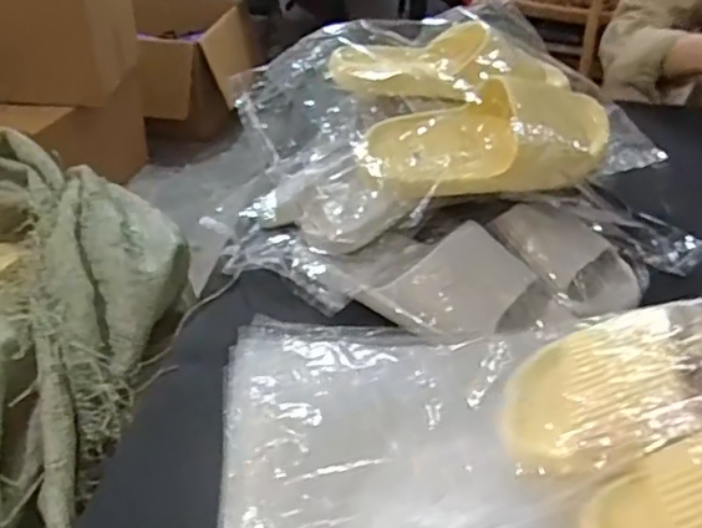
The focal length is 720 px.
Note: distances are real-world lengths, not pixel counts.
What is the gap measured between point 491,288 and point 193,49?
234.3 cm

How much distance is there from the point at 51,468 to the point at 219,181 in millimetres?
1992

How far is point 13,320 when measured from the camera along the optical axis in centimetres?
62.2

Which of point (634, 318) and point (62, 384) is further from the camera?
point (62, 384)

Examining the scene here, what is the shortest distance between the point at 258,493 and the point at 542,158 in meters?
0.373

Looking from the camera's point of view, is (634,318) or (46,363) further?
(46,363)

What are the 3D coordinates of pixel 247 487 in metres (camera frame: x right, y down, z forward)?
(-0.069, 0.148, 0.477)

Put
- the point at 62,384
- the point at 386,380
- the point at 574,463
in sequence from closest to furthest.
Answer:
1. the point at 574,463
2. the point at 386,380
3. the point at 62,384

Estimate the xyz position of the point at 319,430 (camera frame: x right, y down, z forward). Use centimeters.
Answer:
(-2.2, 11.6, 50.4)

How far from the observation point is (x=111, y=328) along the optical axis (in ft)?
2.148

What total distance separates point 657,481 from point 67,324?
0.477 m

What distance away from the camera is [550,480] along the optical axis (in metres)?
0.472

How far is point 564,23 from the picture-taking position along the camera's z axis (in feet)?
8.642

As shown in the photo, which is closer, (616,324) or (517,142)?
(616,324)

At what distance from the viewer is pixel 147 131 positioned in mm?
2691

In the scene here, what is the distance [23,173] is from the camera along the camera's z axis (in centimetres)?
83.1

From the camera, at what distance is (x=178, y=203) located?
247.4 cm

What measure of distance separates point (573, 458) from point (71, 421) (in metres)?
0.377

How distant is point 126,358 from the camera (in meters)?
0.644

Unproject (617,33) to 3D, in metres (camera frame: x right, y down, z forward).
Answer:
(0.441, -0.381, 1.187)

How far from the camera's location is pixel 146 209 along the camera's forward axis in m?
0.790

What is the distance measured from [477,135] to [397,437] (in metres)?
0.305

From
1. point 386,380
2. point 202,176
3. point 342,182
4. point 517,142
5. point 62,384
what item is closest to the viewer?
point 386,380
